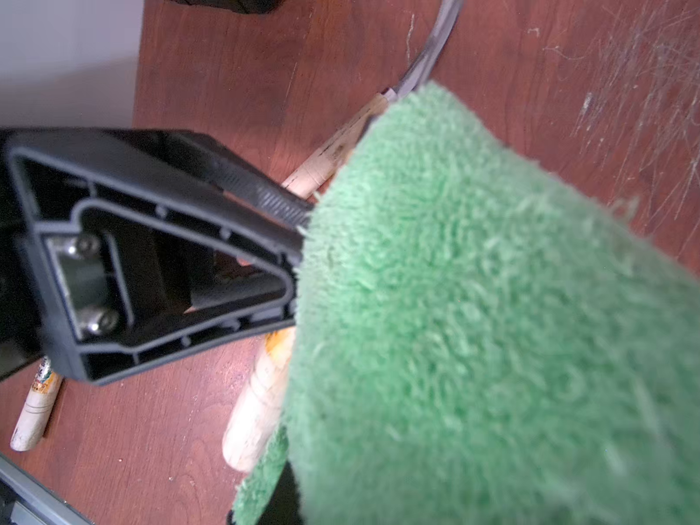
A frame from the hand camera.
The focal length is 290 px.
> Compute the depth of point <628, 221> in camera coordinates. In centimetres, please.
21.2 cm
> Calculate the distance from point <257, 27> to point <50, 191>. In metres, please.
0.289 m
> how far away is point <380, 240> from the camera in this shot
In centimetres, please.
6.0 cm
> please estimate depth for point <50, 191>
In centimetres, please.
7.0 cm
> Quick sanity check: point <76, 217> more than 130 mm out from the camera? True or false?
false
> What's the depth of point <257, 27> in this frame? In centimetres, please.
28.2 cm
